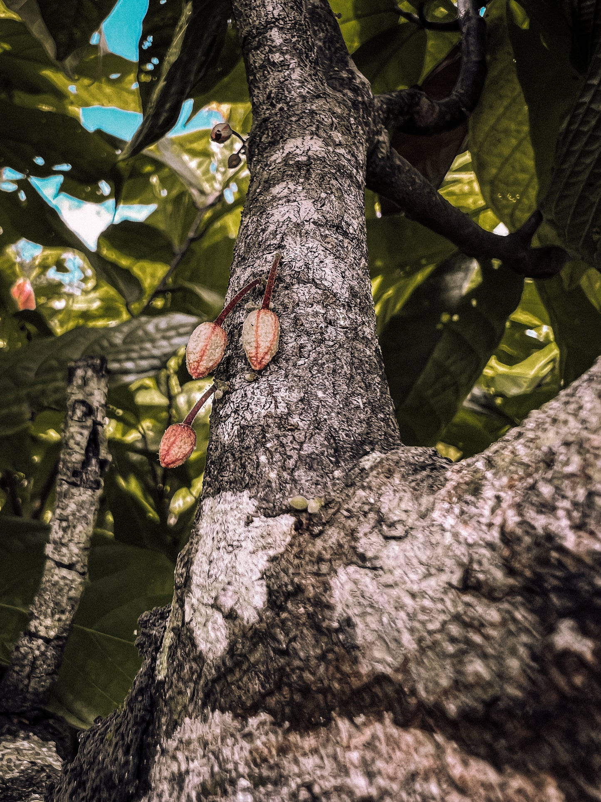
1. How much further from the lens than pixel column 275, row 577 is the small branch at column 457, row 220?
7.4 centimeters.
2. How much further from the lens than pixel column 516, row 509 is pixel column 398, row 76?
11.7 centimeters.
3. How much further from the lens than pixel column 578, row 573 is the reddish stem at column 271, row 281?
2.7 centimeters.
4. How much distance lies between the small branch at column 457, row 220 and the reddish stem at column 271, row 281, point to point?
7.0 centimeters.
